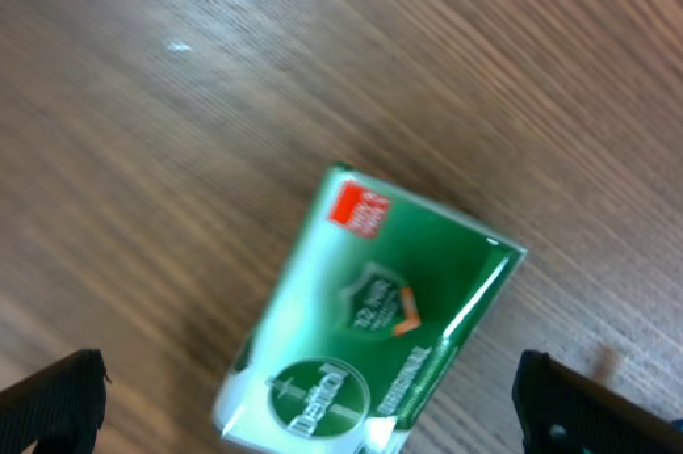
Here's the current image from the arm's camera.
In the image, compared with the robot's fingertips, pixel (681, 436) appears lower.
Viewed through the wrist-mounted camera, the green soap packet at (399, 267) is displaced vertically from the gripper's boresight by 1.0 centimetres up.
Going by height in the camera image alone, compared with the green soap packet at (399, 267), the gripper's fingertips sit lower.
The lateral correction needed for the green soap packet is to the right.
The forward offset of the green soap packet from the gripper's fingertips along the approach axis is 2.7 centimetres.
